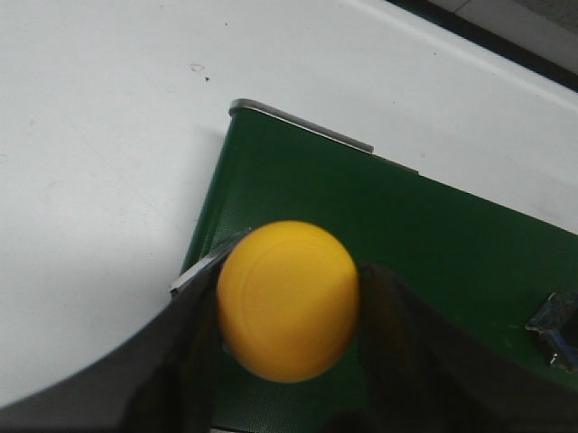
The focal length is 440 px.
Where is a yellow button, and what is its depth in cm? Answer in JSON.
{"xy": [286, 299], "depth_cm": 11.1}
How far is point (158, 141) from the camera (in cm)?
28.2
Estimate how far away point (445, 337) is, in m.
0.083
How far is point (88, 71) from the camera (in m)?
0.276
